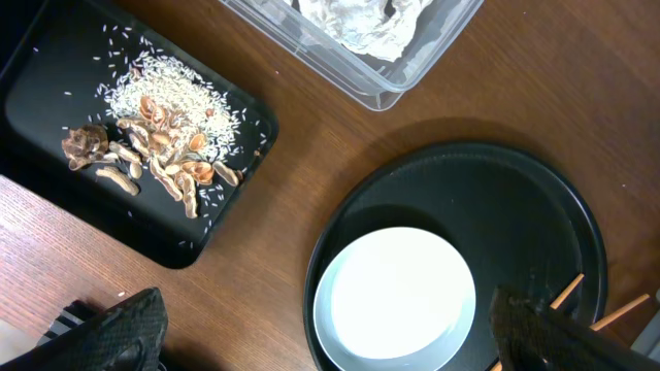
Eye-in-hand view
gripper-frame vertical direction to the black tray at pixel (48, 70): up
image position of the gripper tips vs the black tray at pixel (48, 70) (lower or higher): lower
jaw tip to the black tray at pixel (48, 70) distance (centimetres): 39
